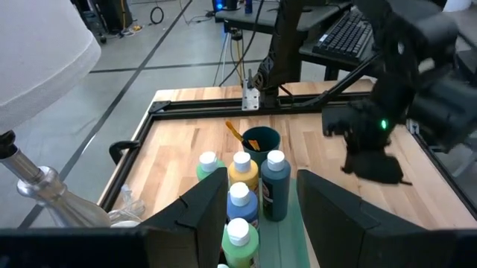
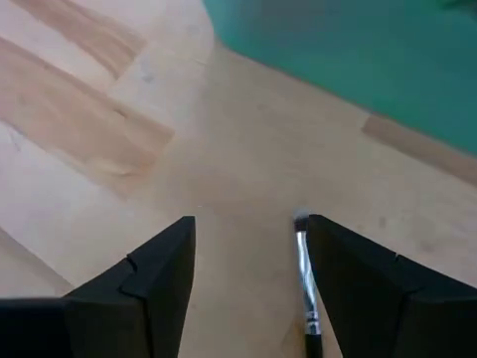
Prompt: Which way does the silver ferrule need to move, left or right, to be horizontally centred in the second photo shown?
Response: Left

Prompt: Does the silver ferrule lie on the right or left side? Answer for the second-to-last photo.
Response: Left

